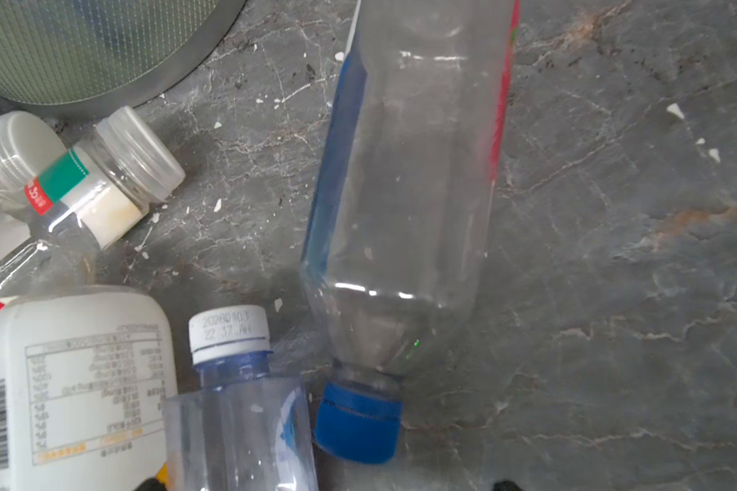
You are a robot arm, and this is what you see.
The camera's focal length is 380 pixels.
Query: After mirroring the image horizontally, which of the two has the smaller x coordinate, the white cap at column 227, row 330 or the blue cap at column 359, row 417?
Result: the blue cap
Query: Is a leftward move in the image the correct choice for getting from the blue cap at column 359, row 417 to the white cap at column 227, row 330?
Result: yes
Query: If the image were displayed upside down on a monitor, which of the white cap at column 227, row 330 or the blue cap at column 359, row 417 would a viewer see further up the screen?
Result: the blue cap
